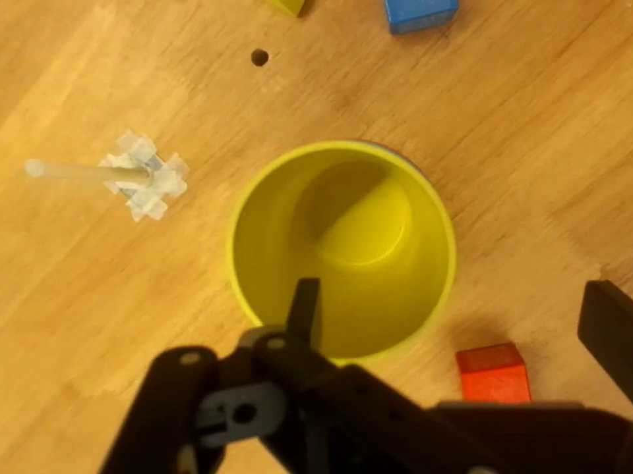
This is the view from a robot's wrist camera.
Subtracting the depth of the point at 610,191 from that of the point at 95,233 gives 2.2 in.
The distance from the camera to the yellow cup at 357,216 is 11.2 in.
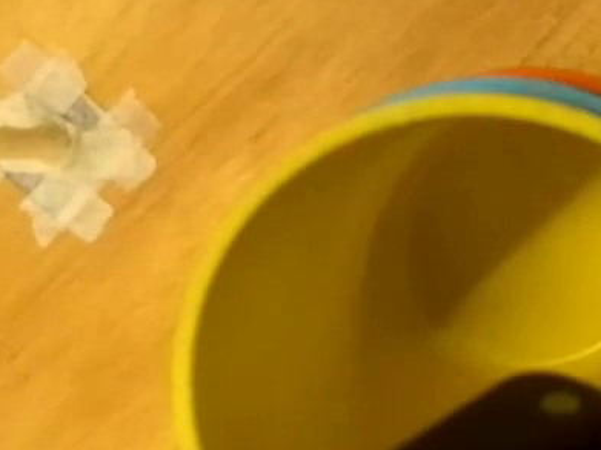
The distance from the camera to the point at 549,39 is 10.9 in.
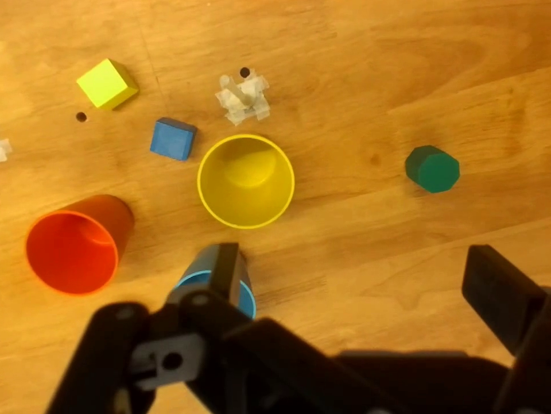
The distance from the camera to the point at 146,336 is 4.2 in.
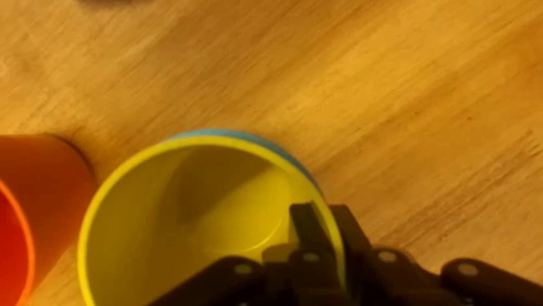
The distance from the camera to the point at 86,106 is 9.4 in.
